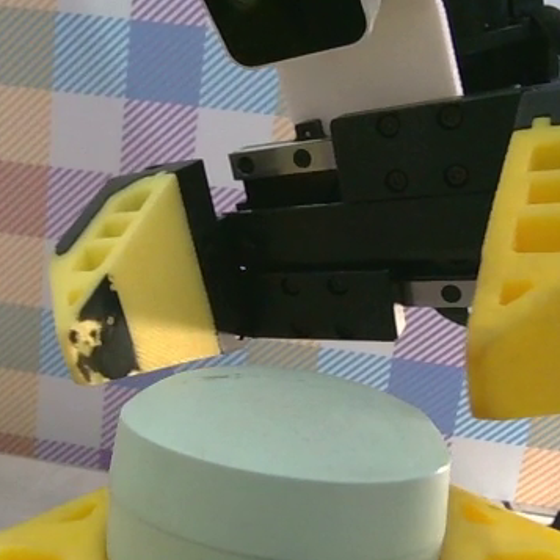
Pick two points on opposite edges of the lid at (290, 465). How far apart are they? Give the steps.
Physical size: about 3.7 cm
Edge pixels: (114, 451), (447, 478)
Apparent size = sqrt((447 - 114)^2 + (478 - 451)^2) = 334 px
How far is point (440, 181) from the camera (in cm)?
16.1
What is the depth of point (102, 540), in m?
0.072
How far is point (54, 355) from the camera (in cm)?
78.4
